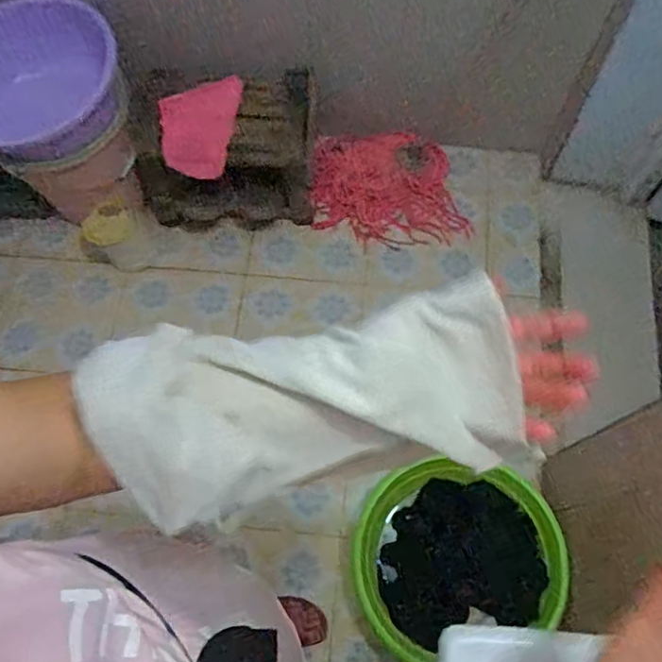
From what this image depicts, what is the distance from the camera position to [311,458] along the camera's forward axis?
0.390 meters

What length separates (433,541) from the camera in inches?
47.58

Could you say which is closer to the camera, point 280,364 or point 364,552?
point 280,364

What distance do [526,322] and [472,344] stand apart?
52mm

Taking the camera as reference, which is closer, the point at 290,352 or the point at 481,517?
the point at 290,352

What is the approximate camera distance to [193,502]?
1.214ft

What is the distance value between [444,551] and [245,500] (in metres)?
0.900

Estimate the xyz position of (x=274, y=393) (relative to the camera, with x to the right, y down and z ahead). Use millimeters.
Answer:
(-36, 40, 378)

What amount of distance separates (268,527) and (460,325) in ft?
3.467

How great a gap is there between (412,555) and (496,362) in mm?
981

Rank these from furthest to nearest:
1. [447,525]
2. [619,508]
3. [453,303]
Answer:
1. [447,525]
2. [619,508]
3. [453,303]

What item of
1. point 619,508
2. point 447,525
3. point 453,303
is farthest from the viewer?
point 447,525

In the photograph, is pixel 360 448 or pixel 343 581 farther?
pixel 343 581

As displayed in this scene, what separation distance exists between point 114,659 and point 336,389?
180 mm

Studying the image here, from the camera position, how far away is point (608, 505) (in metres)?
1.102

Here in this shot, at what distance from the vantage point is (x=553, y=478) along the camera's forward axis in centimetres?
117.0

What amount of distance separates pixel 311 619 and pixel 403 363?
0.963 metres

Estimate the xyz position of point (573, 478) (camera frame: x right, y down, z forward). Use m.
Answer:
(0.475, 0.289, 1.150)

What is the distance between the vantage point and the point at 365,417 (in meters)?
0.359

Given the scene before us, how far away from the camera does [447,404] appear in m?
0.348

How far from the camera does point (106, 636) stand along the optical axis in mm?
289

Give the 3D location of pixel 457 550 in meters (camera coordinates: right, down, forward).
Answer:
(0.256, 0.443, 1.191)

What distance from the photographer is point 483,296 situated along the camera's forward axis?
34.8 centimetres
